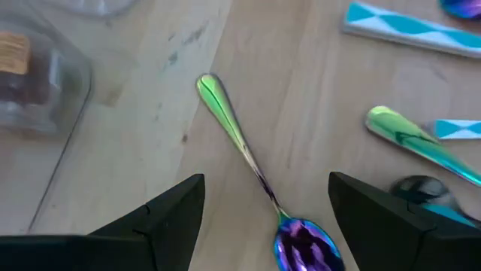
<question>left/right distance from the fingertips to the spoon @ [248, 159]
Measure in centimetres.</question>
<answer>Left 0.7 cm</answer>
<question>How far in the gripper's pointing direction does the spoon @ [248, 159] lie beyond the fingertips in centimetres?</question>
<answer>2.9 cm</answer>
